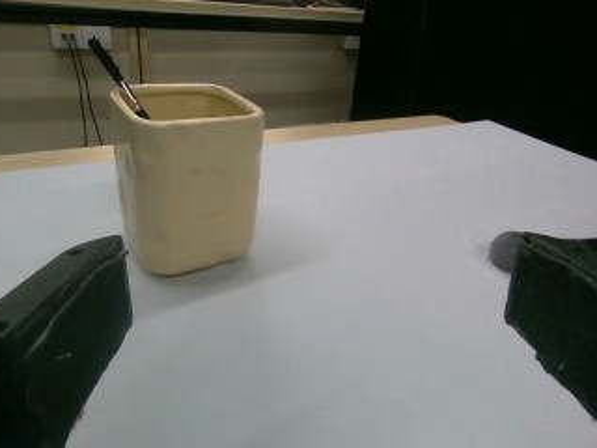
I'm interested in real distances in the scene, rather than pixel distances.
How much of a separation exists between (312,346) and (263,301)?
0.150 feet

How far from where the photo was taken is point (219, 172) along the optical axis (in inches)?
9.56

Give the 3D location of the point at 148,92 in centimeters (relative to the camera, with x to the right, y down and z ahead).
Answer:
(-10.3, -9.0, 27.1)

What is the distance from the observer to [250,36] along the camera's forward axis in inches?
61.05

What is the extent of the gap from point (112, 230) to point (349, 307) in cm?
18.9

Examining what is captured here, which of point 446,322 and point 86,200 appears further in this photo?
point 86,200

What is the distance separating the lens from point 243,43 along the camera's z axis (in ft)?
5.080

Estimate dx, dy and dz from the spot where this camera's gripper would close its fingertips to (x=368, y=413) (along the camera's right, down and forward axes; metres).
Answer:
(0.031, 0.088, 0.090)

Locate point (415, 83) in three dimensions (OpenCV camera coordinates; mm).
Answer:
(434, -527, 1532)

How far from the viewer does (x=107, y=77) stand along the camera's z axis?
4.296ft

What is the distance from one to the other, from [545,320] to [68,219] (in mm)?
329

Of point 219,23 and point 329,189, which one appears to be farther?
point 219,23

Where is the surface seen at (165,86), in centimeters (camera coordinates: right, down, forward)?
(-9.3, -9.5, 27.6)

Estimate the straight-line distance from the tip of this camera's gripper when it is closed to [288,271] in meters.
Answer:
0.182

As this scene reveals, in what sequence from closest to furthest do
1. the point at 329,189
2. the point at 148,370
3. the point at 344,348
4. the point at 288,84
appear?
the point at 148,370, the point at 344,348, the point at 329,189, the point at 288,84

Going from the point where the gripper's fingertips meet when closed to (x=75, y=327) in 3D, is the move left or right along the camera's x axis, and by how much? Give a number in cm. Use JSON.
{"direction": "left", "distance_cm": 4.1}

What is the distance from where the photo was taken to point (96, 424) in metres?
0.179

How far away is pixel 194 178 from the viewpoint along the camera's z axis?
0.234 m

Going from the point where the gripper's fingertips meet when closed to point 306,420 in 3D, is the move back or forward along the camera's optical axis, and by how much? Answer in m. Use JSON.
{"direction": "forward", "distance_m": 0.082}

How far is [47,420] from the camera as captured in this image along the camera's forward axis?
0.059 metres

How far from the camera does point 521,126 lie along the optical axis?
3.899ft

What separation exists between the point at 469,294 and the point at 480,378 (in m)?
0.077

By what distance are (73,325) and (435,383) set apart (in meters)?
0.208

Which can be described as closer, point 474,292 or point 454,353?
point 454,353

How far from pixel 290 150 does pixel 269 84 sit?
131.4 centimetres

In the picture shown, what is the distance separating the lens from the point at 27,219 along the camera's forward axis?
1.005 feet

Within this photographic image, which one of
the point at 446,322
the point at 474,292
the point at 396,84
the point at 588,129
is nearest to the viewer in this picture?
the point at 446,322
